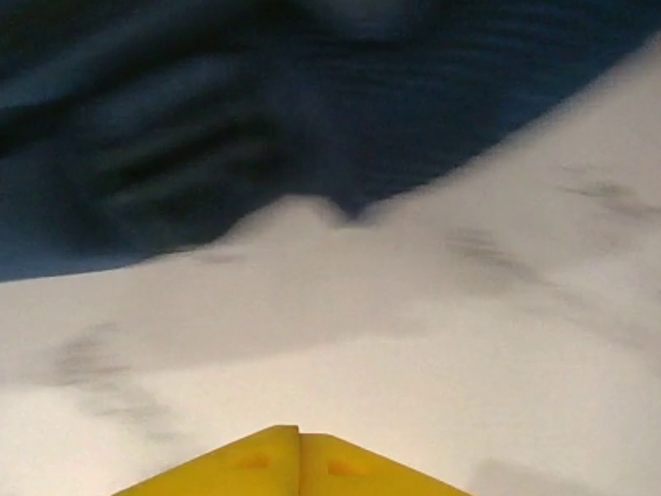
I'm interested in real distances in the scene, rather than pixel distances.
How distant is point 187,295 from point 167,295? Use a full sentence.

Measured point to point, point 167,295 and point 187,295 are 0.5 centimetres apart.

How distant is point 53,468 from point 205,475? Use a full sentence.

Measured point to point, point 205,475 and point 53,468 are 9.0 centimetres apart.

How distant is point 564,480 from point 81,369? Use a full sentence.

Measured point to point, point 81,369 and point 564,480 are 11.0 centimetres apart.

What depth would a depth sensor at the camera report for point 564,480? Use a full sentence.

From the viewpoint of this photo, point 564,480 is 13.8 centimetres away.

